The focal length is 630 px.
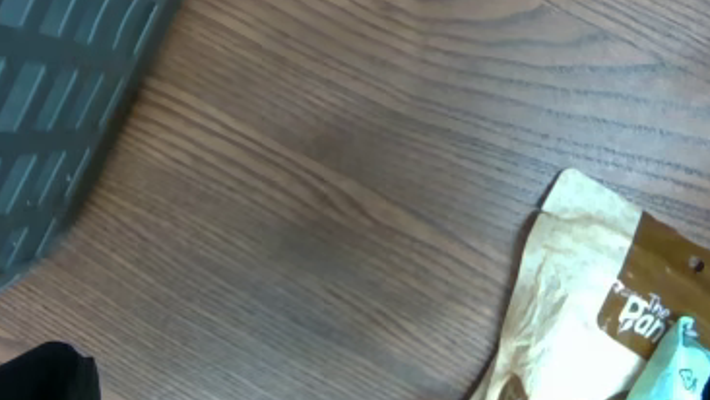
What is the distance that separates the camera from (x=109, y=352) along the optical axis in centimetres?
35.2

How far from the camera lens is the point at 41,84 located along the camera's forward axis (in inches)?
9.17

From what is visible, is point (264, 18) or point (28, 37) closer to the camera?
point (28, 37)

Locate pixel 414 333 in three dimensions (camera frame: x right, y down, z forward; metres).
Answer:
(0.031, 0.068, 0.326)

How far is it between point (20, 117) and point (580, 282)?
0.254 m

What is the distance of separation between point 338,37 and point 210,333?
0.169 metres

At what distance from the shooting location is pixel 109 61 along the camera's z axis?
276 millimetres

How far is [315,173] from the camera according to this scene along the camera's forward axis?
32.6 cm

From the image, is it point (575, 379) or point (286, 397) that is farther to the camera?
point (286, 397)

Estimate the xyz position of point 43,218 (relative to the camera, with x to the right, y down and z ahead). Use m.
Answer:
(-0.142, 0.008, 0.296)

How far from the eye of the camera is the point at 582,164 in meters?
0.306

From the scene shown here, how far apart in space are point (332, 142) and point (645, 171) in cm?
15.6

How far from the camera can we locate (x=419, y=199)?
319mm

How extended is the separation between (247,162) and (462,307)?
0.133 m

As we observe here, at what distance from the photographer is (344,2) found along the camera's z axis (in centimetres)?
31.6

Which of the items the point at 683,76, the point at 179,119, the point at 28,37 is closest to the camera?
the point at 28,37

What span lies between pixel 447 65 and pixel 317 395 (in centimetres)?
18.3

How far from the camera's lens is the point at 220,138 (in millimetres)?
332

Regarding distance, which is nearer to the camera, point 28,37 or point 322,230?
point 28,37

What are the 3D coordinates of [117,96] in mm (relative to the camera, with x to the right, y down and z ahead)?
(-114, -50, 305)

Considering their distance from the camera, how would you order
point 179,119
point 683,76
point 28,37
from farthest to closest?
point 179,119
point 683,76
point 28,37

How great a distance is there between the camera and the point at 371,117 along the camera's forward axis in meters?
0.319

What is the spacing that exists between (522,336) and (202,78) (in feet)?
0.688
